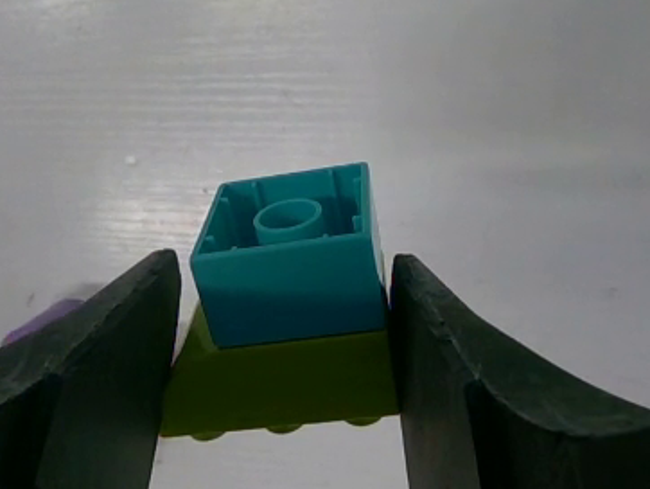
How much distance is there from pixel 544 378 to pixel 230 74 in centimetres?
21.0

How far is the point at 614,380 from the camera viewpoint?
27.4 cm

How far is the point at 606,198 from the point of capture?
0.836 ft

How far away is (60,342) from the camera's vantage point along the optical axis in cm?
9.6

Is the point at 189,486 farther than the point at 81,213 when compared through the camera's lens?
Yes

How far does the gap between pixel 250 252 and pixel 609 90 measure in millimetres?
174

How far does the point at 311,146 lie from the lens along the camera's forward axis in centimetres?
27.0

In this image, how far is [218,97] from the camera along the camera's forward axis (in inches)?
10.71

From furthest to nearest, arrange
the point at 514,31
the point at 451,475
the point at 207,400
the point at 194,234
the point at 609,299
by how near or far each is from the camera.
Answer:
the point at 194,234
the point at 609,299
the point at 514,31
the point at 207,400
the point at 451,475

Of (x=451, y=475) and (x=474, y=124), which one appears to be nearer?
(x=451, y=475)

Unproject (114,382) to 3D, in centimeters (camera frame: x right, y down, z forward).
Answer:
(-3.0, 1.9, 10.1)

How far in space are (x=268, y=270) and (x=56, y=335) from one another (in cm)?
3.8

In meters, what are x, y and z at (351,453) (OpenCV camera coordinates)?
(0.011, 0.087, 0.305)

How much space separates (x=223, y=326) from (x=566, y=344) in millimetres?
181

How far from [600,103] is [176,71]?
158mm

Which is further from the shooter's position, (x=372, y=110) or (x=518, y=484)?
(x=372, y=110)

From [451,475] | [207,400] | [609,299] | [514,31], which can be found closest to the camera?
[451,475]

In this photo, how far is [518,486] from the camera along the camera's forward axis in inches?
2.32

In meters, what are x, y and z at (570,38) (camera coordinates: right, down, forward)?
(0.085, -0.071, 0.241)

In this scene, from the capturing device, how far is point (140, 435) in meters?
0.117

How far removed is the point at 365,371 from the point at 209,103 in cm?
17.1

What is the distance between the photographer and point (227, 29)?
26.3 cm

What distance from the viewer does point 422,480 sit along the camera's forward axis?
0.104 meters
